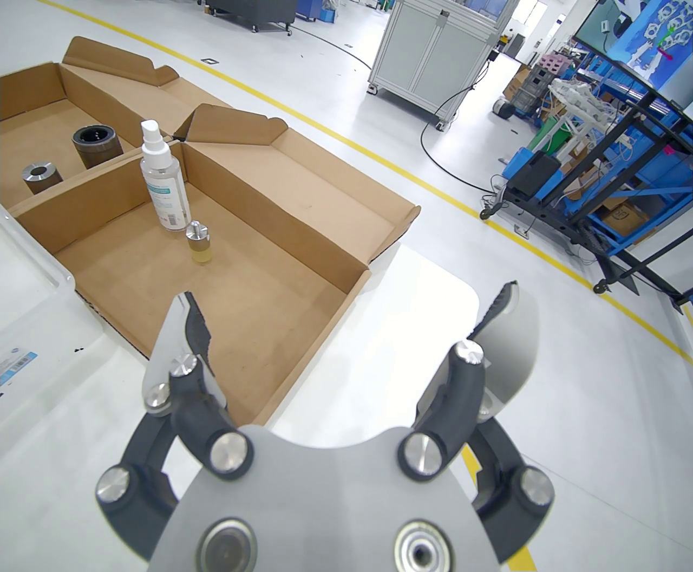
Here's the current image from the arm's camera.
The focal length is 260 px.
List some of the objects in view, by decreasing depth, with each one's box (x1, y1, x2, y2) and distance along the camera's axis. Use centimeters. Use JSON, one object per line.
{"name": "cardboard box", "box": [503, 64, 530, 101], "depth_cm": 336.0}
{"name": "gray metal cabinet", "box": [368, 0, 519, 130], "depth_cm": 206.4}
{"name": "cardboard box", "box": [10, 105, 420, 424], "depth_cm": 35.7}
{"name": "small metal cylinder", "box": [73, 125, 123, 169], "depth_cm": 31.0}
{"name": "small metal cylinder", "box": [186, 220, 212, 263], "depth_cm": 30.5}
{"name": "white spray bottle", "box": [141, 120, 192, 231], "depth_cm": 28.3}

